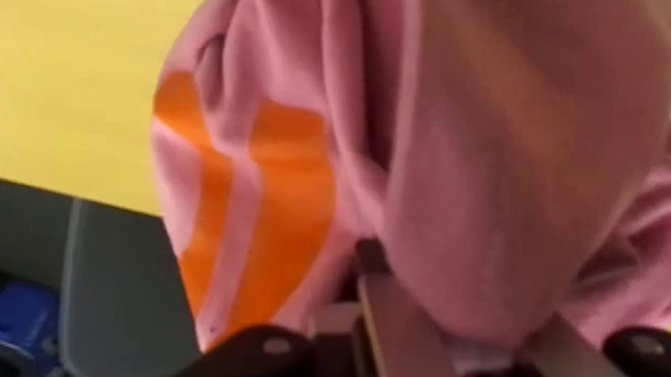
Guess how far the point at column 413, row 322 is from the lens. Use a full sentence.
In camera coordinates, the point at column 413, row 322 has a depth of 4.7 in.

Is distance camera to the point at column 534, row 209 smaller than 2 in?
No.

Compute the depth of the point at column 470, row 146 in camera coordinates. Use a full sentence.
The point at column 470, row 146 appears at a camera distance of 4.9 in.

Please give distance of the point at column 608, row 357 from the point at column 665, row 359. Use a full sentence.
As the crow flies, the point at column 608, row 357 to the point at column 665, row 359 is 0.3 in.

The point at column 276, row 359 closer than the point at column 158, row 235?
Yes.

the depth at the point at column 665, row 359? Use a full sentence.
The depth at the point at column 665, row 359 is 4.9 in.

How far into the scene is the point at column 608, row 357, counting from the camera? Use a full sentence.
The camera is separated from the point at column 608, row 357 by 5.0 in.

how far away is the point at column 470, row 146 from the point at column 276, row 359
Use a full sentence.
The point at column 276, row 359 and the point at column 470, row 146 are 1.7 in apart.

